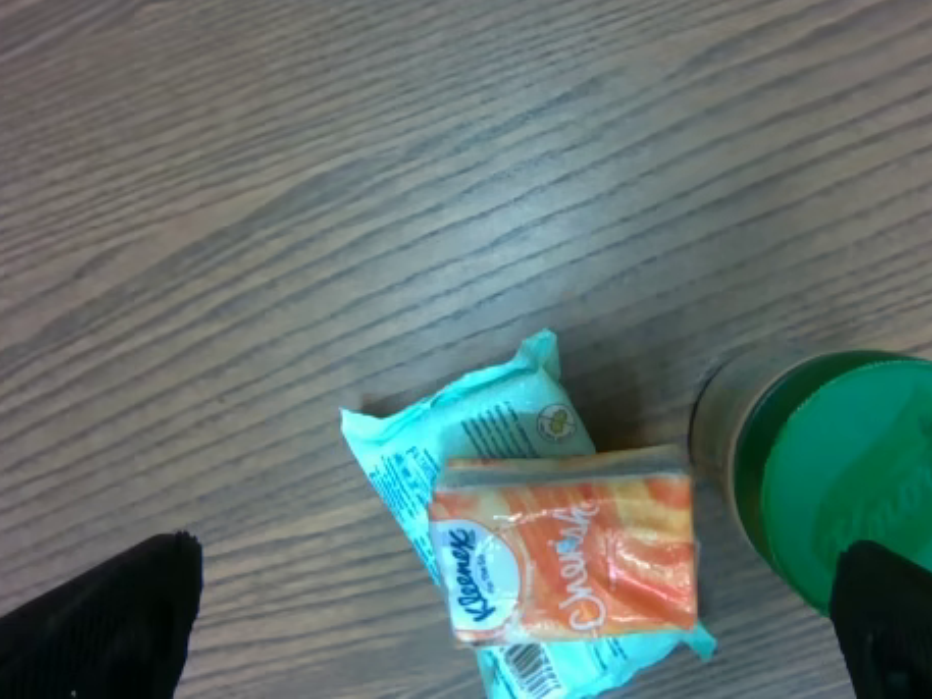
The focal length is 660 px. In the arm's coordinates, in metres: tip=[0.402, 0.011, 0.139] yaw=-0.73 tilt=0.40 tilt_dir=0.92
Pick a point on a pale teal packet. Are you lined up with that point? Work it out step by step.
Pale teal packet: pixel (500, 414)
Going straight down, the gripper lands at: (534, 431)
Offset right in the image ≈ -0.011 m
Offset up in the image ≈ 0.005 m
Image right, in the arm's axes = (cos(yaw), sin(yaw)) = (cos(-0.73), sin(-0.73)) = (0.745, -0.667)
Image up, in the arm's axes = (-sin(yaw), cos(yaw)) = (0.667, 0.745)
Move = offset right × image right + offset up × image up = -0.011 × (0.745, -0.667) + 0.005 × (0.667, 0.745) = (-0.005, 0.011) m
Target = tip + move = (0.402, 0.011) + (-0.005, 0.011) = (0.397, 0.022) m
Length of the move = √((-0.005)² + 0.011²) = 0.012 m
Lined up (within 0.02 m)? 0.012 < 0.02, so yes
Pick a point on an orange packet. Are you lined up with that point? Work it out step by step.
Orange packet: pixel (559, 532)
Going straight down, the gripper lands at: (534, 431)
Offset right in the image ≈ 0.008 m
Offset up in the image ≈ -0.025 m
Image right, in the arm's axes = (cos(yaw), sin(yaw)) = (cos(-0.73), sin(-0.73)) = (0.745, -0.667)
Image up, in the arm's axes = (-sin(yaw), cos(yaw)) = (0.667, 0.745)
Move = offset right × image right + offset up × image up = 0.008 × (0.745, -0.667) + (-0.025) × (0.667, 0.745) = (-0.011, -0.024) m
Target = tip + move = (0.402, 0.011) + (-0.011, -0.024) = (0.391, -0.013) m
Length of the move = √((-0.011)² + (-0.024)²) = 0.026 m
Lined up (within 0.02 m)? 0.026 ≥ 0.02, so no
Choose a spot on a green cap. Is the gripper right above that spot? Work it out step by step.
Green cap: pixel (904, 463)
Going straight down, the gripper lands at: (534, 431)
Offset right in the image ≈ 0.087 m
Offset up in the image ≈ 0.002 m
Image right, in the arm's axes = (cos(yaw), sin(yaw)) = (cos(-0.73), sin(-0.73)) = (0.745, -0.667)
Image up, in the arm's axes = (-sin(yaw), cos(yaw)) = (0.667, 0.745)
Move = offset right × image right + offset up × image up = 0.087 × (0.745, -0.667) + 0.002 × (0.667, 0.745) = (0.066, -0.057) m
Target = tip + move = (0.402, 0.011) + (0.066, -0.057) = (0.468, -0.046) m
Length of the move = √(0.066² + (-0.057)²) = 0.087 m
Lined up (within 0.02 m)? 0.087 ≥ 0.02, so no
